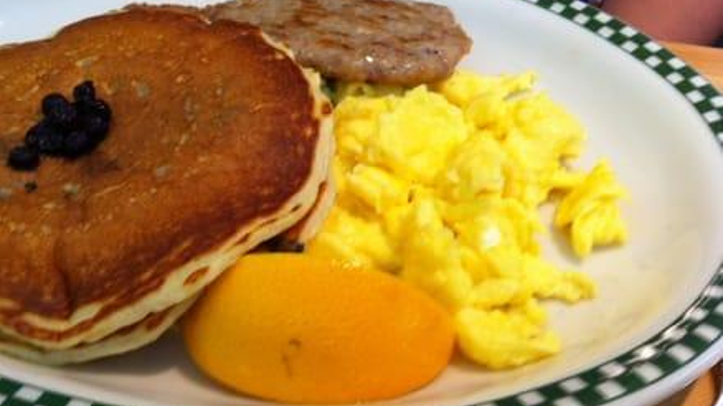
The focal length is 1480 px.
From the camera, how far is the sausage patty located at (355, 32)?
I'd estimate 52.0 cm.
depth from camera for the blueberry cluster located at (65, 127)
It's roughly 44.4 cm from the lens.
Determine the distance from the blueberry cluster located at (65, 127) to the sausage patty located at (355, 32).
The distance is about 12.4 cm.
